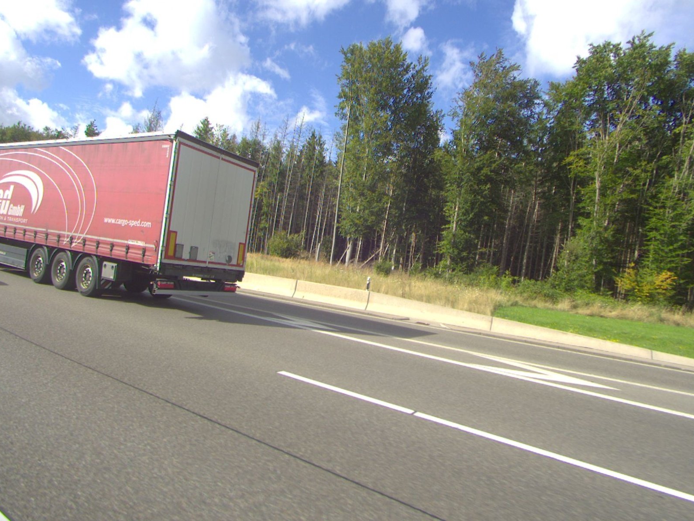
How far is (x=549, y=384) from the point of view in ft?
25.0

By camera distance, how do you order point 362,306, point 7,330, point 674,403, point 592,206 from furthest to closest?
point 592,206 > point 362,306 > point 674,403 > point 7,330

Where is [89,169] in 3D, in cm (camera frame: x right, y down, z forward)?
(-664, -224, 1115)

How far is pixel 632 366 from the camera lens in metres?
11.7

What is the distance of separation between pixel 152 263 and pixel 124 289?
142 centimetres

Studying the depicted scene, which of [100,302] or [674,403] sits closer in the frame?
[674,403]

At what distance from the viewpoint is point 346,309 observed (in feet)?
55.5

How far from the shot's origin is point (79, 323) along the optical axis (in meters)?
7.50

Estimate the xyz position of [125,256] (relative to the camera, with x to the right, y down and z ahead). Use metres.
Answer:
(-5.13, -0.08, 9.95)

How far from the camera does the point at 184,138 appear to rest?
9.23 metres

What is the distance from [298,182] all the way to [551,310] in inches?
2137

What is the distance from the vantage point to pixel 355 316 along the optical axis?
1498 centimetres

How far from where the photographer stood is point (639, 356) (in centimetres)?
1328

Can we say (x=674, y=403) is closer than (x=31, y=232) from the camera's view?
Yes

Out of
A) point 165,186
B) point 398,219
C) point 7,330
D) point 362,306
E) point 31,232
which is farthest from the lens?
point 398,219

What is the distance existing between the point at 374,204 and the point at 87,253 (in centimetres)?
3862

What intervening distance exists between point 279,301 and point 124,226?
7851 mm

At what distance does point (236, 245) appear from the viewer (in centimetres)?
999

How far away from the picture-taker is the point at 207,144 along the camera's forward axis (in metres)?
8.96

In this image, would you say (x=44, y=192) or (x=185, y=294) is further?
(x=44, y=192)

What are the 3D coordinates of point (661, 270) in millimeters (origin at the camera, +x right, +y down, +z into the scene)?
(26789, 839, 36194)

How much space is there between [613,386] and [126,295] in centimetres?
1081

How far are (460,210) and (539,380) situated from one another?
36.6 metres
